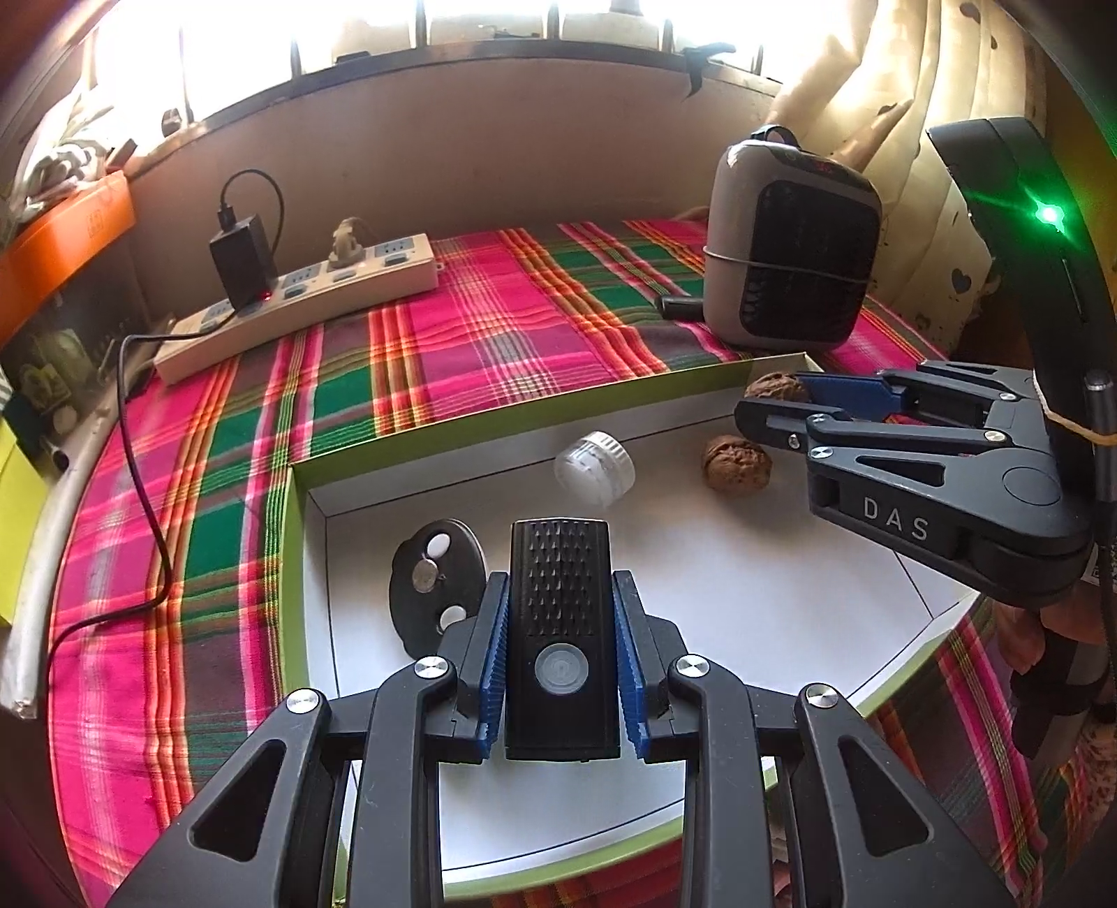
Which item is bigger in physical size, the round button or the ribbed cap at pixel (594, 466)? the ribbed cap
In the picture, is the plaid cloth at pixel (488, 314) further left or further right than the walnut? left
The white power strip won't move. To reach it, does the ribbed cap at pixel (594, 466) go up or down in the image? up
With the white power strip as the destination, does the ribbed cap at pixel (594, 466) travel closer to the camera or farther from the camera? farther
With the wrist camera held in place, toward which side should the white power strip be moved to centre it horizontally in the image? right
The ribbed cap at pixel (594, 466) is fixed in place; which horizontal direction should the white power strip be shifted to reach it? right
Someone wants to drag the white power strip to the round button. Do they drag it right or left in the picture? right
